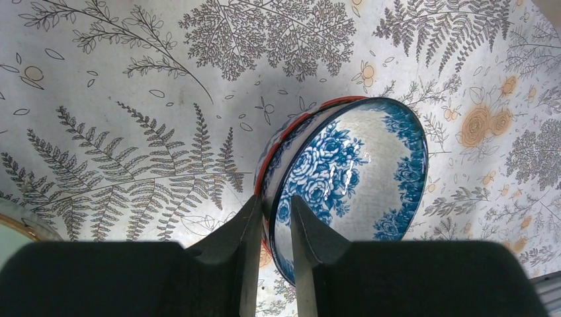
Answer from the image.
forward TCP travel left to the blue-and-white bowl @ 344,171 ... 1.3in.
lateral move to align with the blue-and-white bowl @ 344,171 ... 1.7in right.
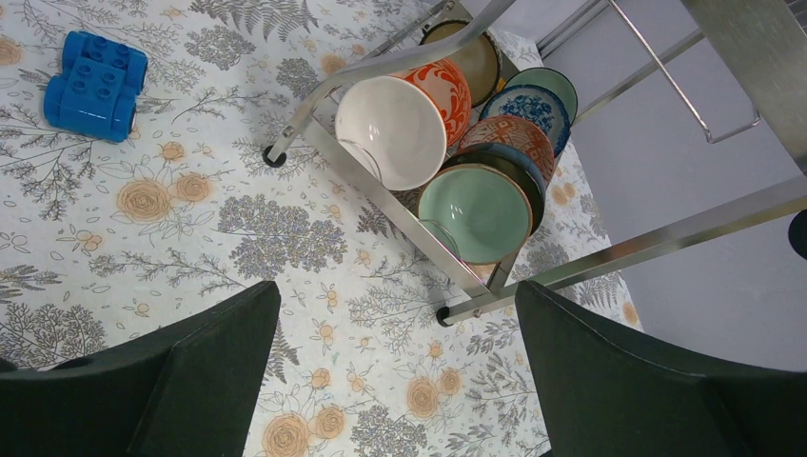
forward TCP travel left to the blue-and-white bowl @ 533,105 ... 14.9in.
lateral move to align with the blue-and-white bowl @ 533,105 ... 6.5in right.
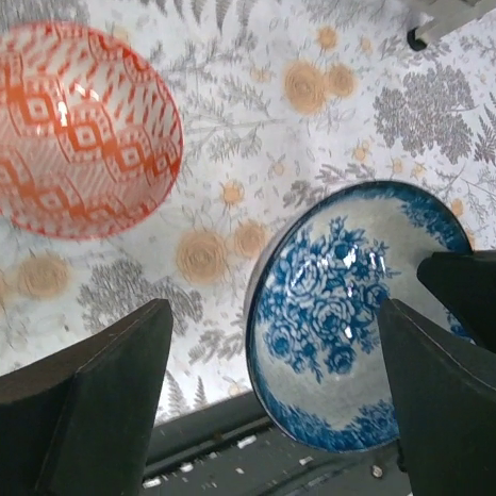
forward TCP travel left to the orange-red bowl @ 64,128 ... 6.2in.
lateral move to align with the orange-red bowl ... 5.3in left.
